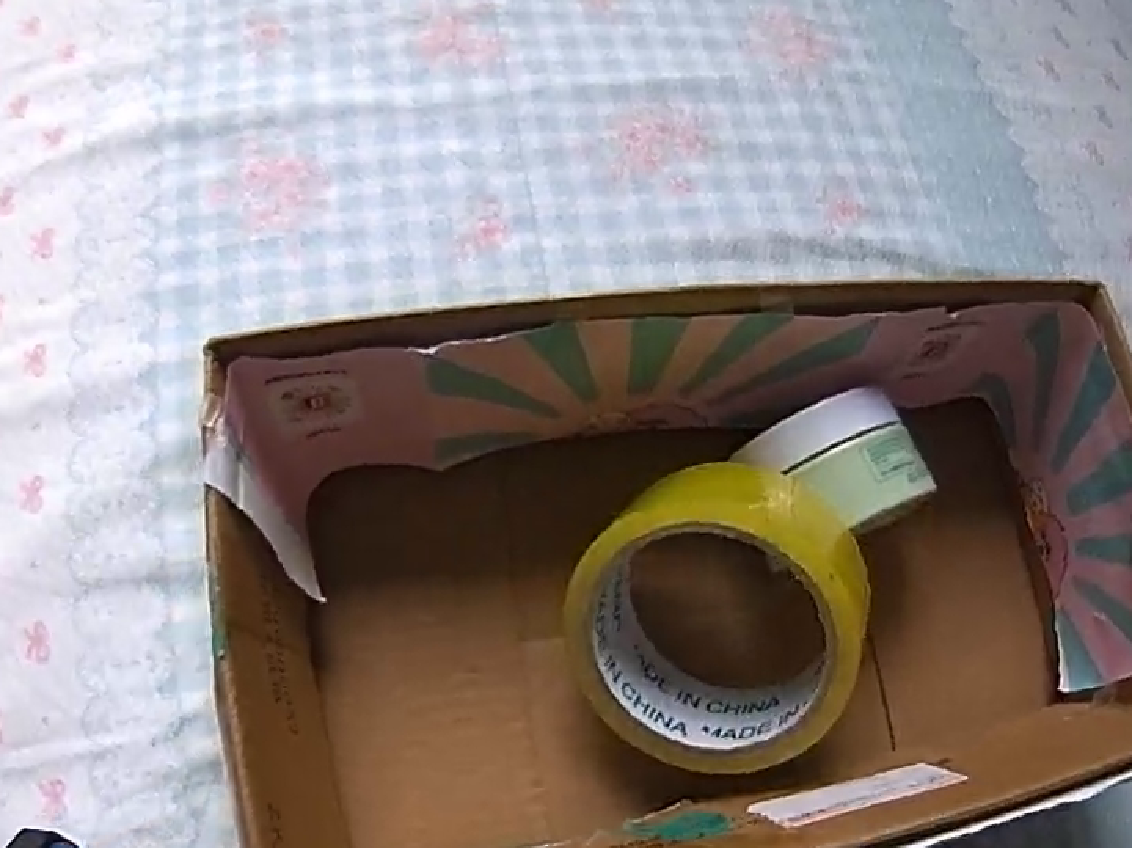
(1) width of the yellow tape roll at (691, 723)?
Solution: That'd be about 10.0 cm.
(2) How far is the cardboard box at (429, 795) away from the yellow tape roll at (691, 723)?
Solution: I get 9.5 cm.
